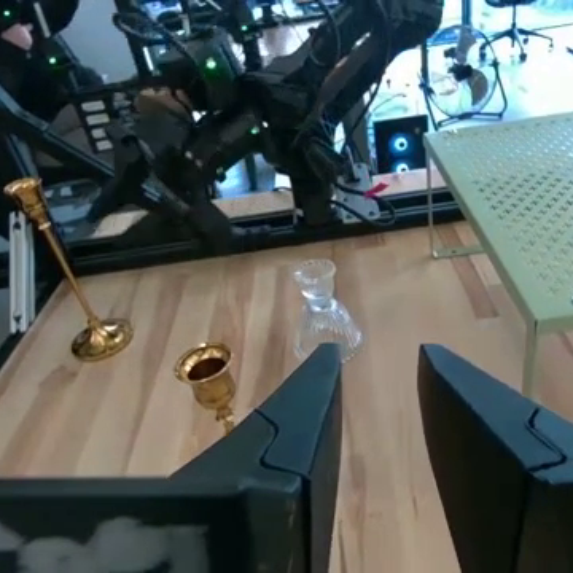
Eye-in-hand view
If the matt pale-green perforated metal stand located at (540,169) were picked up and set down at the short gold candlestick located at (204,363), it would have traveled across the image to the left.
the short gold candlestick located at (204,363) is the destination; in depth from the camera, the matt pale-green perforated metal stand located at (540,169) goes closer
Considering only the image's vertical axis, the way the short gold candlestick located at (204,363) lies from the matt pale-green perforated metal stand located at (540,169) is down.
